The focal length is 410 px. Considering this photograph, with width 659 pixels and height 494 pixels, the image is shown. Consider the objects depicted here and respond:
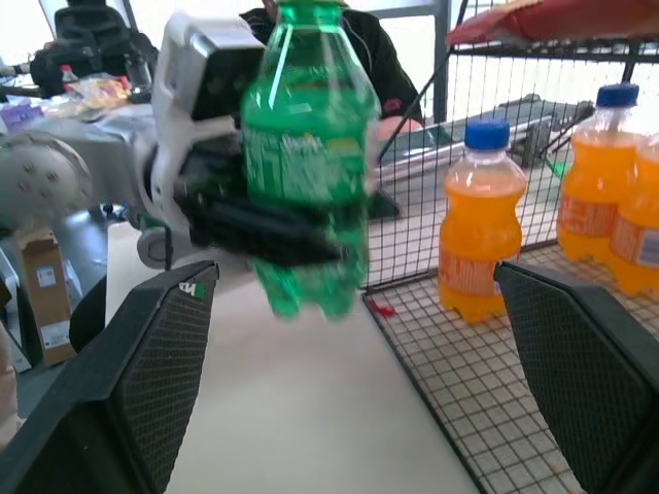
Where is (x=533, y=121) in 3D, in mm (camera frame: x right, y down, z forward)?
(307, -184, 595)

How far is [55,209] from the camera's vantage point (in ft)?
0.775

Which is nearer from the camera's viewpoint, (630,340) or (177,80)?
(630,340)

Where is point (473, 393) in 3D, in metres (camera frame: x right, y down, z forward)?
(0.099, 0.099, 0.272)

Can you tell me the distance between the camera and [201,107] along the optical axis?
18.7 cm

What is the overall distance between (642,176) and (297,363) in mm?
303

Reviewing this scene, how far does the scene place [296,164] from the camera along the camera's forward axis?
16.4 centimetres

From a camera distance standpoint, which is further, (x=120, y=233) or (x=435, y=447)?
(x=120, y=233)

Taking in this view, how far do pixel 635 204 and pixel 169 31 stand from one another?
347 mm

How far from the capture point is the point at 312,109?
0.517 feet

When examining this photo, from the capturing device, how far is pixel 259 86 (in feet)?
0.542

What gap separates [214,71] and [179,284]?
131 mm

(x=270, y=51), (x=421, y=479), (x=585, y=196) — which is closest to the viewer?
(x=270, y=51)

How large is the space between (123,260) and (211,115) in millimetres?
379

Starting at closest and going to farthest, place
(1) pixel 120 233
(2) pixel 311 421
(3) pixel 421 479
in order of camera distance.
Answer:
(3) pixel 421 479, (2) pixel 311 421, (1) pixel 120 233

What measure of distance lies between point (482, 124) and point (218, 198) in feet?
0.628

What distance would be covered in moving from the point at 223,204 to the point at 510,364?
0.759ft

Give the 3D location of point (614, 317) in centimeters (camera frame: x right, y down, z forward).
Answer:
(4.8, 1.2, 6.7)

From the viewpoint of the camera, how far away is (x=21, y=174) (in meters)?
0.224

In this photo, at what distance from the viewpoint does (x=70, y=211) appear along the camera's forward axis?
0.811ft

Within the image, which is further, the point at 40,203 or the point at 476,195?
the point at 476,195

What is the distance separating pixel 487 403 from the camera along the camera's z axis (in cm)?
26.3

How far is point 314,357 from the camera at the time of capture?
0.320m
